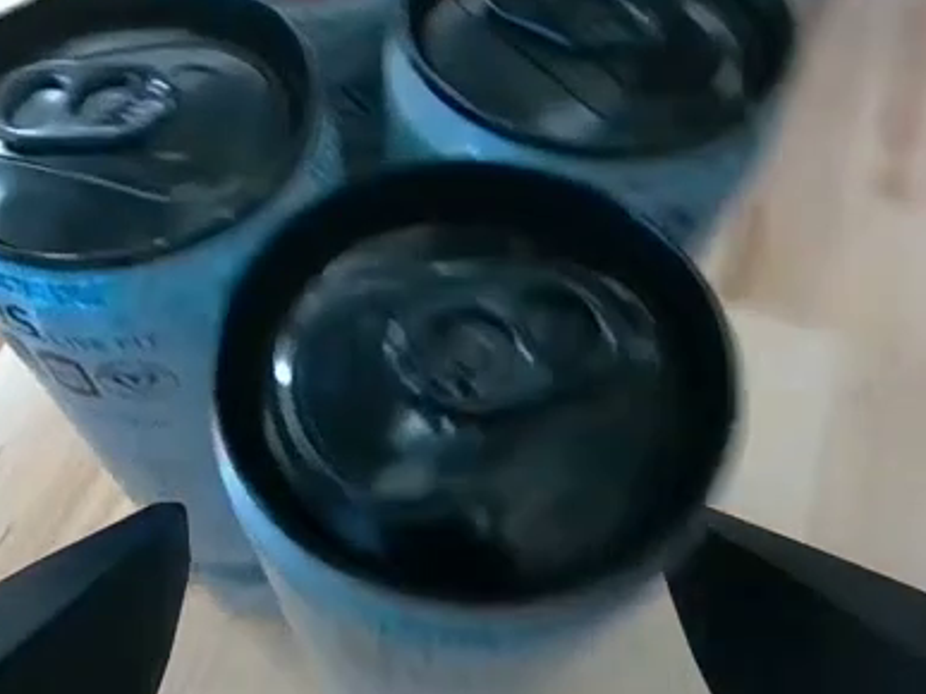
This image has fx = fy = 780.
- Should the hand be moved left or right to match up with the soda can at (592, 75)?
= right
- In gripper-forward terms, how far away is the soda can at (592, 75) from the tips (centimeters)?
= 1.3
